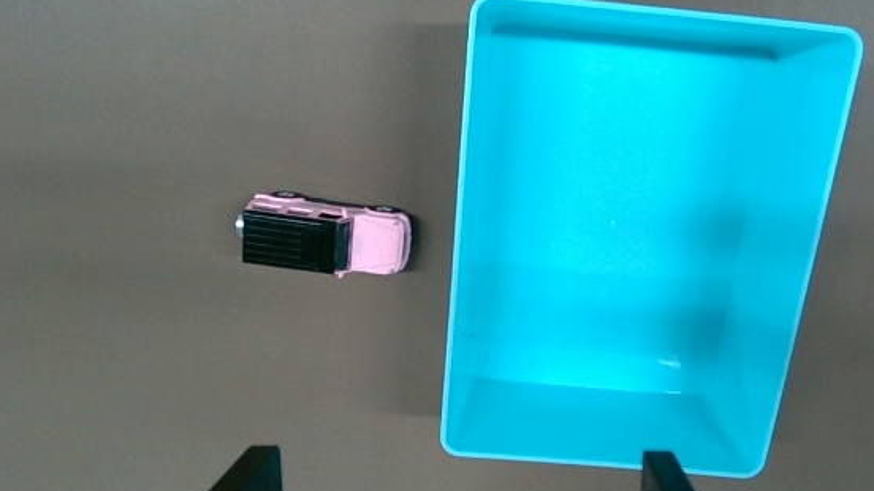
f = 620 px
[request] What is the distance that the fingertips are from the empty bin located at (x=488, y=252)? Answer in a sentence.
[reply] The straight-line distance between the gripper tips and the empty bin located at (x=488, y=252) is 13.2 inches.
